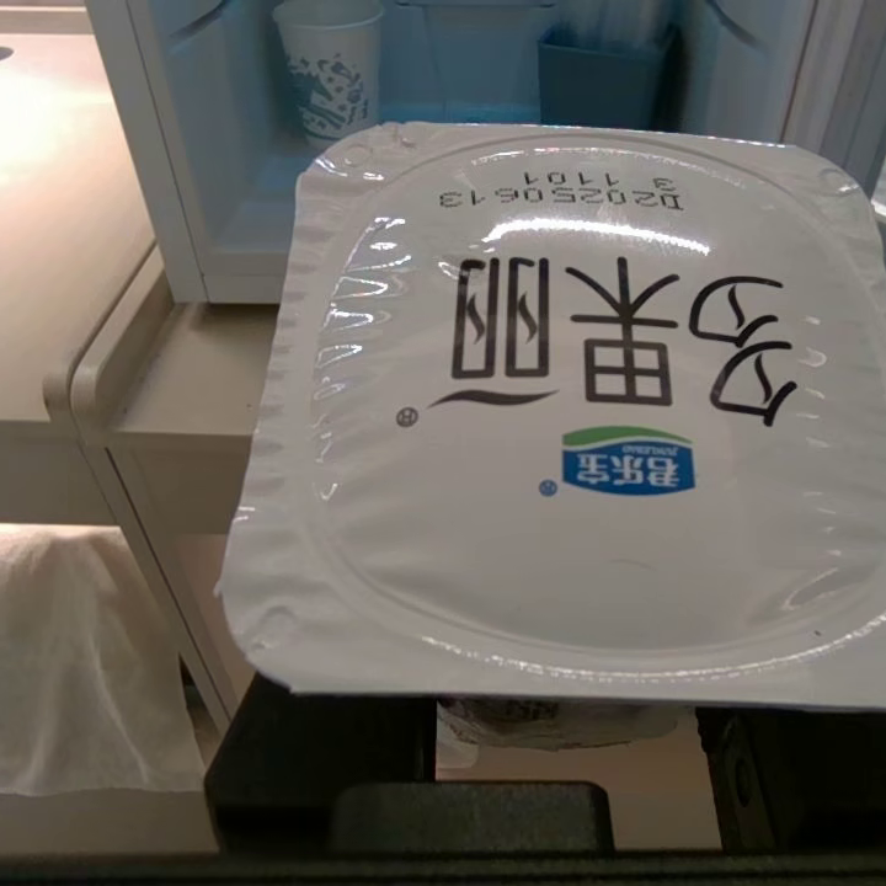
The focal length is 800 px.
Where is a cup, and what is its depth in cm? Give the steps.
Position in the image: (341, 59)
Edges: (288, 73), (378, 73)
Apparent size = 378 − 288 = 90 px
Actual size ≈ 6.0 cm
Depth = focal length × actual size ÷ apparent size = 800 × 6.0 ÷ 90 = 53.3 cm
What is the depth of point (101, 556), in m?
0.734
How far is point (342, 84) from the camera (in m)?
0.537
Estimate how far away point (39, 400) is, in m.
0.462
